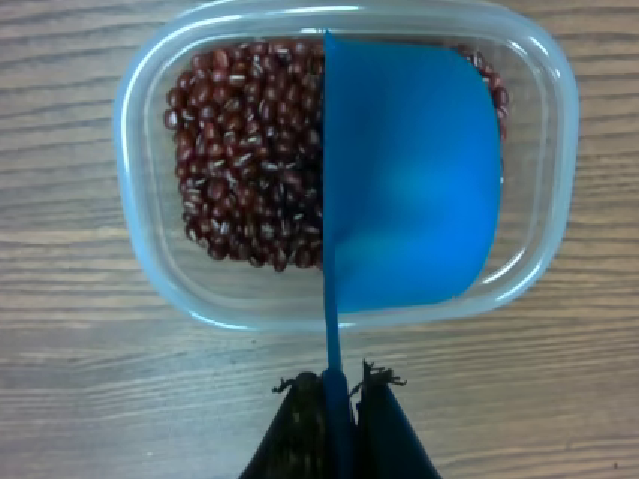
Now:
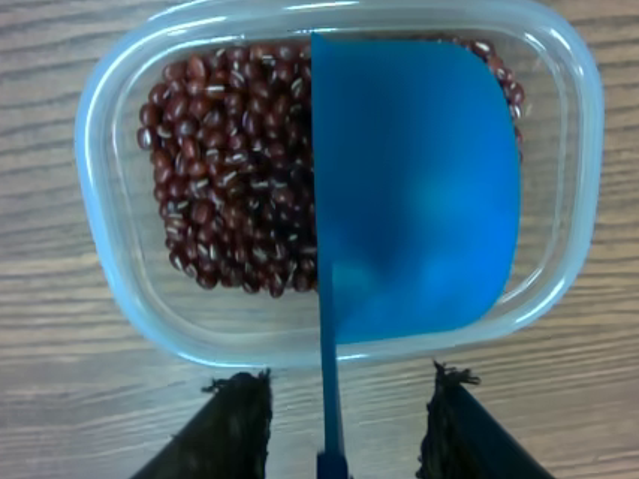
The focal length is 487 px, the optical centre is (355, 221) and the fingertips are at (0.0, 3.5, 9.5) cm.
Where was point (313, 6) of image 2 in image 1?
[325, 10]
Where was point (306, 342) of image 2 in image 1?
[306, 310]
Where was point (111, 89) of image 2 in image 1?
[146, 74]
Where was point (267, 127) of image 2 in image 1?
[279, 115]
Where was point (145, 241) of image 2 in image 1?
[167, 217]
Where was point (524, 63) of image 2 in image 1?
[512, 71]
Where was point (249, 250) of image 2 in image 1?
[257, 226]
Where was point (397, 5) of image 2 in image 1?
[398, 12]
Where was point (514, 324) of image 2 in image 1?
[492, 303]
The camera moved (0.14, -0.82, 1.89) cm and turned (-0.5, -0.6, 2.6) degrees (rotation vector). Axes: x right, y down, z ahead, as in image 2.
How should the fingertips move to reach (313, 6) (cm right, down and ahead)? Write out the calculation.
Same point in image 1: (325, 10)
Lens distortion: small
Without the rotation = (325, 10) rotated by (0.5, 0.6, -2.6) degrees = (320, 7)
Parallax in x = 320 - 313 = 7 px, too small to triangulate
Estimated depth ≈ 13.2 cm
Right of the camera = (x - centre x) × depth / focal length = (313 - 355) × 13.2 / 487 = -1.1 cm
Down from the camera = (y - centre y) × depth / focal length = (6 - 221) × 13.2 / 487 = -5.8 cm
From the fingertips = (right, down, depth) - fingertips = (-1.1, -5.8, 13.2) - (0.0, 3.5, 9.5) = (-1.1, -9.3, 3.7) cm
Between the fingers? no
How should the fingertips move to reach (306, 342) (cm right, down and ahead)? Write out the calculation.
Same point in image 1: (306, 310)
Lens distortion: small
Without the rotation = (306, 310) rotated by (0.5, 0.6, -2.6) degrees = (315, 308)
Parallax in y = 308 - 342 = -34 px
Pixels from centre = 308 - 221 = 87 px
Depth = (focal length × move down - pixels from centre × move ahead) / parallax = (487 × (-0.82) - 87 × 1.89) / (-34) = (-399.34 - 164.43) / (-34) = -563.77 / (-34) = 16.6 cm
Right of the camera = (x - centre x) × depth / focal length = (306 - 355) × 16.6 / 487 = -1.7 cm
Down from the camera = (y - centre y) × depth / focal length = (342 - 221) × 16.6 / 487 = 4.1 cm
From the fingertips = (right, down, depth) - fingertips = (-1.7, 4.1, 16.6) - (0.0, 3.5, 9.5) = (-1.7, 0.6, 7.1) cm
Between the fingers? no
